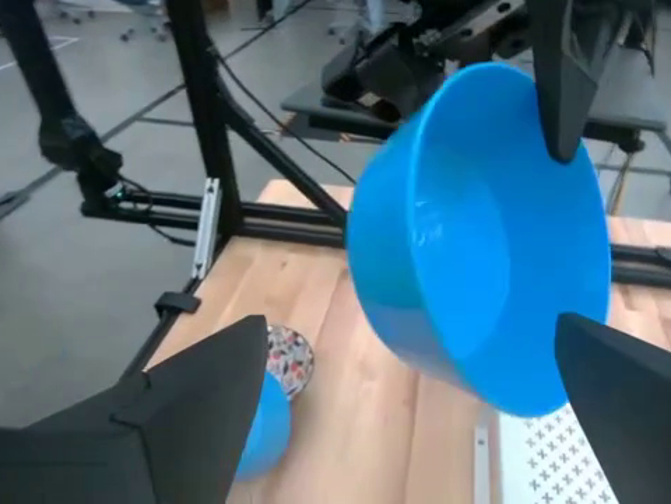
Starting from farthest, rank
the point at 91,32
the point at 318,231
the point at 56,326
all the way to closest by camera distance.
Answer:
the point at 91,32
the point at 56,326
the point at 318,231

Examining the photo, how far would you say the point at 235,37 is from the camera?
465.4cm

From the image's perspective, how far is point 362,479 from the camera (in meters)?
0.454

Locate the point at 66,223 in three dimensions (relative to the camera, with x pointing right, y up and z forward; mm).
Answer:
(-1321, 141, 2336)

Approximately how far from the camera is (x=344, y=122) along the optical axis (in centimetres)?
100.6

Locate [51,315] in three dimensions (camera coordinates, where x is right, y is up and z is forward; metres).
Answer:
(-1.112, -0.251, 1.860)

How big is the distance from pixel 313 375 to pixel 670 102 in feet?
13.584

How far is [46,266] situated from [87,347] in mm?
589

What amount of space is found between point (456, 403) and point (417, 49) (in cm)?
41.6

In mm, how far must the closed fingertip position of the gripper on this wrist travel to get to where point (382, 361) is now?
472

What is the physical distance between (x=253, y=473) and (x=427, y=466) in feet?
0.573

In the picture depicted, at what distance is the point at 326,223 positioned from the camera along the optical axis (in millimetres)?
773

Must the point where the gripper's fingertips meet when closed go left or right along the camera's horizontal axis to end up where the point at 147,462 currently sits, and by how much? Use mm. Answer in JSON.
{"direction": "left", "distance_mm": 44}

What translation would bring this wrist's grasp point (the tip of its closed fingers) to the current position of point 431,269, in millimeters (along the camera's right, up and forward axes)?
(19, 12, 72)

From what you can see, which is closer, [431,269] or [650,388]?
[650,388]

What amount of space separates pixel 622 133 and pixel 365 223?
0.860 m

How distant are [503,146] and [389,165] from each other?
0.229 ft

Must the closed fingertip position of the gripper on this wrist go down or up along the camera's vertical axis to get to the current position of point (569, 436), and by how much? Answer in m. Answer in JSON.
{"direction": "down", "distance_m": 0.124}

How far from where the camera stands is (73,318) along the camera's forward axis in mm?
1841

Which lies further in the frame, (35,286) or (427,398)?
(35,286)

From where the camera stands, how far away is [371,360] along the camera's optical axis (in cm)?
56.6

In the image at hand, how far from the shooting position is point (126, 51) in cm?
441.5

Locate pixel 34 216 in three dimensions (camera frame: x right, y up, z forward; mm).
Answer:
(-1514, 180, 2401)

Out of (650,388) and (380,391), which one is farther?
(380,391)

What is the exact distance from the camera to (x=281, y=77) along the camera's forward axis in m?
3.831

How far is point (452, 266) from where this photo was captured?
0.185 m

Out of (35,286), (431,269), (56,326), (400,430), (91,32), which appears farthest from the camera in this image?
(91,32)
